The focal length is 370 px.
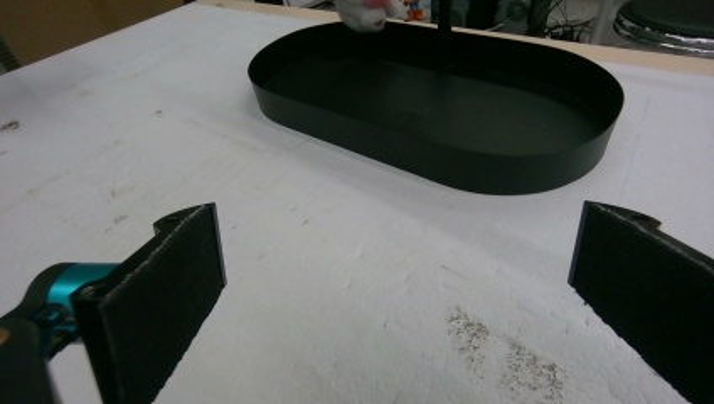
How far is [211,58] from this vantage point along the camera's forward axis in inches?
17.00

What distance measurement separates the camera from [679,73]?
0.291m

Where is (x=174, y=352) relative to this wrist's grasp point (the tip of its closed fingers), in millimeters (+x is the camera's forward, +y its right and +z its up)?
(-42, -44, -23)

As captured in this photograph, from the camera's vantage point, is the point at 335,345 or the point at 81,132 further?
the point at 81,132

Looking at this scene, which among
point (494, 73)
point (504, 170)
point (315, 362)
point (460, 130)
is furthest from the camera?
point (494, 73)

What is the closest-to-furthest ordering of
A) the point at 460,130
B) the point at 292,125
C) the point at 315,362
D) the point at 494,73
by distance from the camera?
the point at 315,362 → the point at 460,130 → the point at 292,125 → the point at 494,73

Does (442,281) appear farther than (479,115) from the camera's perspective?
No

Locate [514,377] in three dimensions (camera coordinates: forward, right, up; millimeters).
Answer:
(144, 62, -70)

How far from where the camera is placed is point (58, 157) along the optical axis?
30.7 centimetres

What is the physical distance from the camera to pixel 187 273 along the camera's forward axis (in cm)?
7.5

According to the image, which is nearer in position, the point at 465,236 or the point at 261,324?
the point at 261,324

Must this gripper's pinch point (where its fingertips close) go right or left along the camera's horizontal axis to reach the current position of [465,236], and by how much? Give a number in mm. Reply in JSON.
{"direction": "right", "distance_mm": 50}

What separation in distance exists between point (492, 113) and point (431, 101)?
4.9 cm

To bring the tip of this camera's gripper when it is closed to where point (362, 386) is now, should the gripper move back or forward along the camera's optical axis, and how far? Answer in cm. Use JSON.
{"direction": "forward", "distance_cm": 3.6}

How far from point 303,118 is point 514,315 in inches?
7.63

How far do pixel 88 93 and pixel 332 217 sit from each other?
358 millimetres

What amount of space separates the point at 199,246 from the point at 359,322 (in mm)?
105

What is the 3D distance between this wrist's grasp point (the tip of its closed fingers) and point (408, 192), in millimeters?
118

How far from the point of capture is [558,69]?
0.921 feet

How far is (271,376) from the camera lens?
0.155 metres

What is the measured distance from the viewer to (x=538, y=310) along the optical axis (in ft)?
0.534

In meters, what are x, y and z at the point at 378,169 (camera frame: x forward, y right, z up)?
(0.247, 0.015, 0.022)

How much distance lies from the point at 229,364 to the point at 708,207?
254mm

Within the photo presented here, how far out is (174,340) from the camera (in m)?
0.070

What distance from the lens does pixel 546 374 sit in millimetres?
143

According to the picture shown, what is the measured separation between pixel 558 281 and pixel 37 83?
1.909ft

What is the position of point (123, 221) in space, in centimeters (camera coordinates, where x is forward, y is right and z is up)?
(23.9, -15.3, -1.3)
